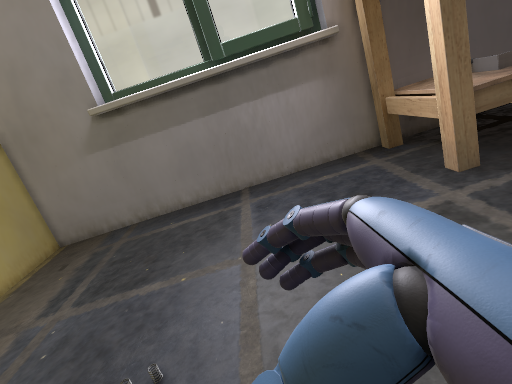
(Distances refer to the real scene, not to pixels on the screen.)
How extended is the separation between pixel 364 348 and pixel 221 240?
97.9 cm

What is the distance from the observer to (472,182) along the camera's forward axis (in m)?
0.872

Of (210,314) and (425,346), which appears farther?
(210,314)

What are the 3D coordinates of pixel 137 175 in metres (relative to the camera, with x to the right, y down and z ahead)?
(-0.583, -0.081, 1.489)

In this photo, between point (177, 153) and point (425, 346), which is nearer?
point (425, 346)

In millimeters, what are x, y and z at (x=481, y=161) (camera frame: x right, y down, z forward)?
(731, -99, 982)

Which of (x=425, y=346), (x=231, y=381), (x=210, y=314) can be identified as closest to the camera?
(x=425, y=346)

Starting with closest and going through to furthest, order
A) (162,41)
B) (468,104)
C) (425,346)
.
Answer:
1. (425,346)
2. (468,104)
3. (162,41)

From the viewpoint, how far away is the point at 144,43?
9.499 ft

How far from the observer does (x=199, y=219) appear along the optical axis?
1.309 metres

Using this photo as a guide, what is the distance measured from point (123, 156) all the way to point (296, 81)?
0.894m

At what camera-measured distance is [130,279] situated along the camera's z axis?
3.193 feet

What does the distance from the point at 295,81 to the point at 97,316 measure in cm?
119.4

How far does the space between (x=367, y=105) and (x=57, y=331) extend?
147.0 centimetres

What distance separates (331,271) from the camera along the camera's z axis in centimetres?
69.1

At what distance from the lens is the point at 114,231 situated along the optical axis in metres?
1.543

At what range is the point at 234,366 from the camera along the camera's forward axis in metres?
0.528

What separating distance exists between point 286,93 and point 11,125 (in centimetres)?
127.4

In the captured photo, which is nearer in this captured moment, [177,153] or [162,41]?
[177,153]

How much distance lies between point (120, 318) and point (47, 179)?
1.034 meters

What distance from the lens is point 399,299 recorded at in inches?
3.04

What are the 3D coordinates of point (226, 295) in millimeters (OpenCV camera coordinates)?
(-71, 250, 731)

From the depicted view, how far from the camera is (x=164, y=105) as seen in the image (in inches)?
55.10
